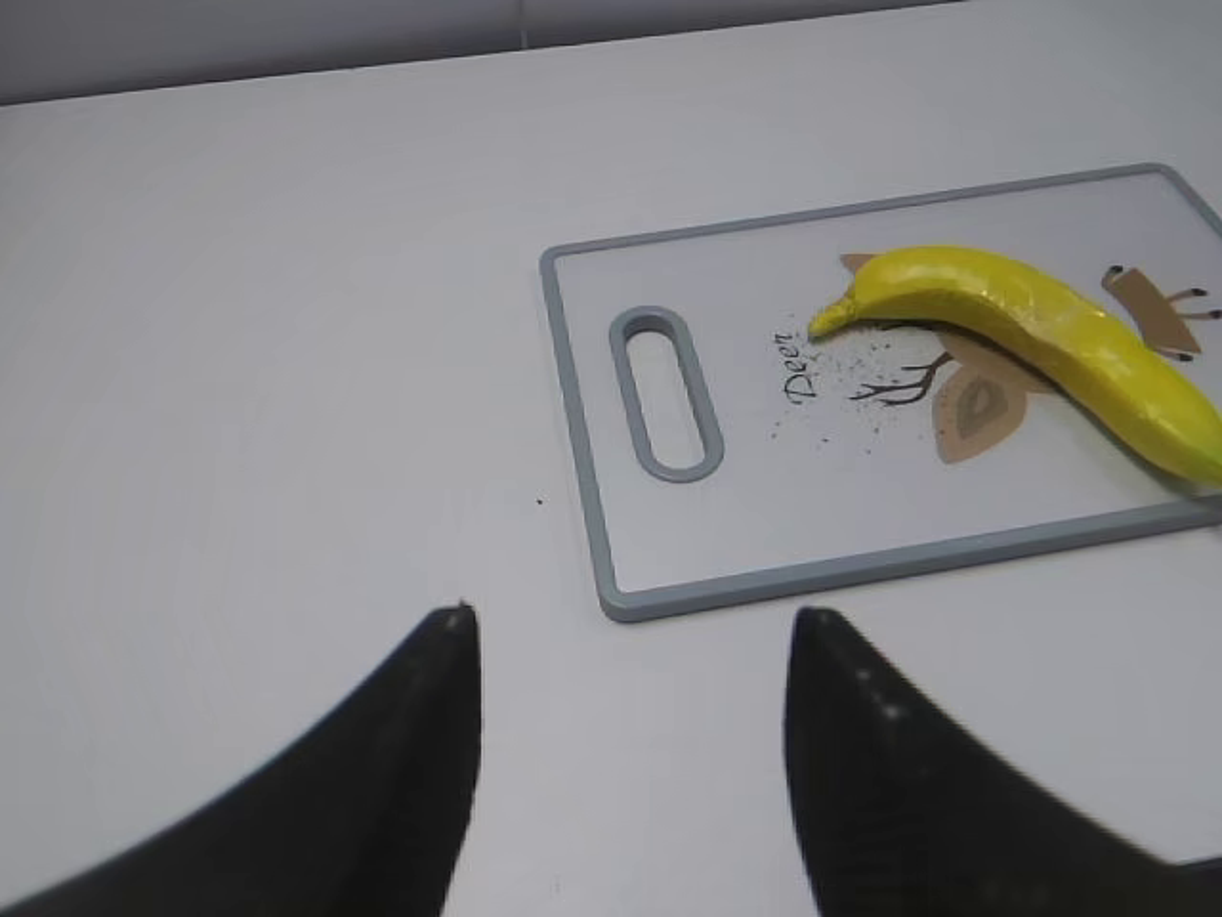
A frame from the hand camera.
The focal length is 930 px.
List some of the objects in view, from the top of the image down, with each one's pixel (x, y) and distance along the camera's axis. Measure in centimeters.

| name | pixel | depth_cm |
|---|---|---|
| yellow banana | [1037, 318] | 42.5 |
| white cutting board | [860, 455] | 41.5 |

